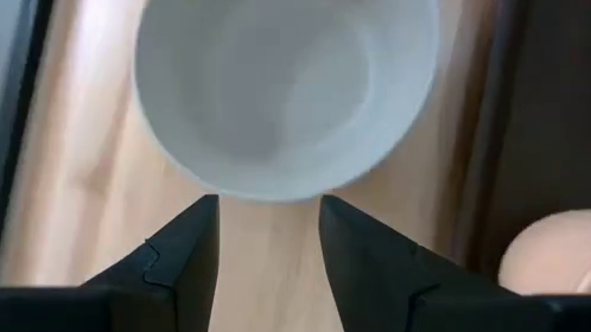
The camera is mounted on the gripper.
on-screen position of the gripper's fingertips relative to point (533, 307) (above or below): above
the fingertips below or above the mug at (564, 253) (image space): above
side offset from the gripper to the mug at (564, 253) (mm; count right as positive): 123
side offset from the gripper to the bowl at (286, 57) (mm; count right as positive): 22
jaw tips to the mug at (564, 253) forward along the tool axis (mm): 37
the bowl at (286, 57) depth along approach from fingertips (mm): 183
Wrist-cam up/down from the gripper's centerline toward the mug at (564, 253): down
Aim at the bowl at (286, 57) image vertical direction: up
